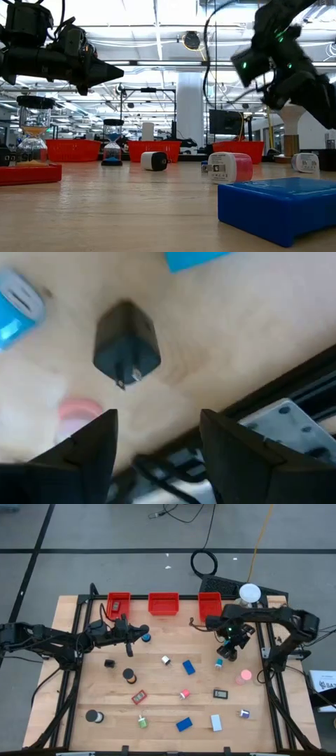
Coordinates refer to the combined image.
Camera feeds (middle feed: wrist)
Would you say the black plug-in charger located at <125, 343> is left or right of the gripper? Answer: Left.
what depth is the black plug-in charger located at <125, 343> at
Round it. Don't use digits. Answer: Twelve centimetres.
